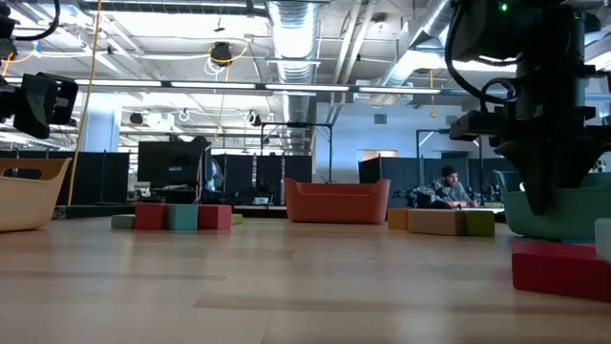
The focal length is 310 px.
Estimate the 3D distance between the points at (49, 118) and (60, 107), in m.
0.019
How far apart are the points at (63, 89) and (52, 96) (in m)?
0.015
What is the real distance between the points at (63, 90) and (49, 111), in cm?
3.2
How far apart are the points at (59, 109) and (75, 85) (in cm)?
4.0
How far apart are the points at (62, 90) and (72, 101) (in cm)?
1.5
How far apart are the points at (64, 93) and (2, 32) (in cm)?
7.2
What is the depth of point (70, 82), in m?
0.350
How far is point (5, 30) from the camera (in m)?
0.304
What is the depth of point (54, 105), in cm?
36.4
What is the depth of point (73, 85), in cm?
35.2
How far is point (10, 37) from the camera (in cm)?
31.1
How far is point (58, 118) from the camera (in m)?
0.362
